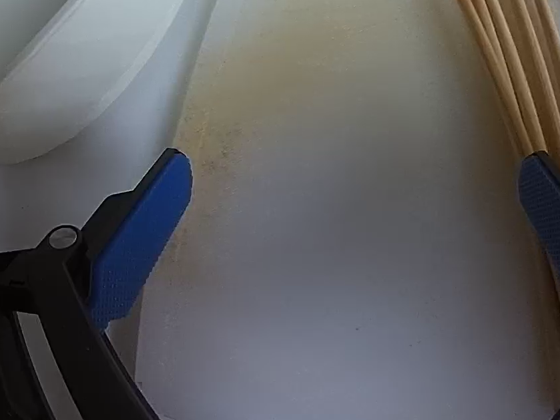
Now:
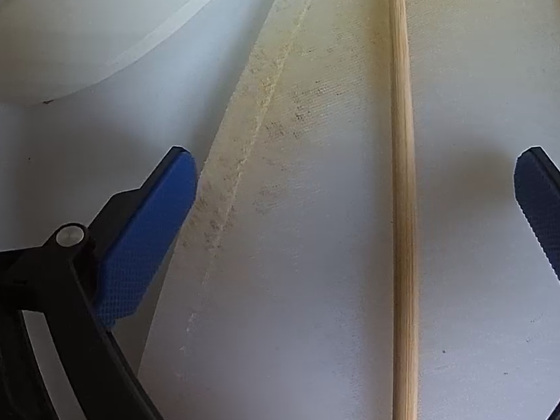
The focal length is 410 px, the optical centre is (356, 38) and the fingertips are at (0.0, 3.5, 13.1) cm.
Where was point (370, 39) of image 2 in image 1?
[279, 83]
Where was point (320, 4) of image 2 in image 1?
[233, 57]
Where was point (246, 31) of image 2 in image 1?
[179, 85]
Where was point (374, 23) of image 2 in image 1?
[282, 68]
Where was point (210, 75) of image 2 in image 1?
[155, 124]
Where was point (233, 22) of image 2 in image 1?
[169, 76]
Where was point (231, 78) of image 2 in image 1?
[171, 126]
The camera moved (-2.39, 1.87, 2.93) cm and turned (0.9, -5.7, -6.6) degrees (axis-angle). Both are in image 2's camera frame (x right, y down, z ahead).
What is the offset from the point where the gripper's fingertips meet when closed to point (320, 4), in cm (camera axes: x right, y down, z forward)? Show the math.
In image 1: (233, 57)
Lens distortion: small
Corrected for the turn = (233, 57) rotated by (-0.9, 5.7, 6.6) degrees = (274, 51)
Parallax in y = 51 - 4 = 47 px
Pixels from centre = 51 - 38 = 13 px
Depth = (focal length * move down - pixels from centre * move ahead) / parallax = (410 * 1.87 - 13 * 2.93) / 47 = (766.7 - 38.09) / 47 = 728.61 / 47 = 15.5 cm
Right of the camera = (x - centre x) * depth / focal length = (320 - 356) * 15.5 / 410 = -1.4 cm
Down from the camera = (y - centre y) * depth / focal length = (4 - 38) * 15.5 / 410 = -1.3 cm
From the fingertips = (right, down, depth) - fingertips = (-1.4, -1.3, 15.5) - (0.0, 3.5, 13.1) = (-1.4, -4.8, 2.4) cm
Would the fingertips close on that exact spot? no
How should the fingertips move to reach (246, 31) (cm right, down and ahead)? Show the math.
In image 1: (179, 85)
Lens distortion: large, but it mostly cancels out here
Corrected for the turn = (179, 85) rotated by (-0.9, 5.7, 6.6) degrees = (221, 72)
Parallax in y = 72 - 31 = 41 px
Pixels from centre = 72 - 38 = 34 px
Depth = (focal length * move down - pixels from centre * move ahead) / parallax = (410 * 1.87 - 34 * 2.93) / 41 = (766.7 - 99.62) / 41 = 667.08 / 41 = 16.3 cm
Right of the camera = (x - centre x) * depth / focal length = (246 - 356) * 16.3 / 410 = -4.4 cm
Down from the camera = (y - centre y) * depth / focal length = (31 - 38) * 16.3 / 410 = -0.3 cm
From the fingertips = (right, down, depth) - fingertips = (-4.4, -0.3, 16.3) - (0.0, 3.5, 13.1) = (-4.4, -3.8, 3.2) cm
Would the fingertips close on that exact spot? no
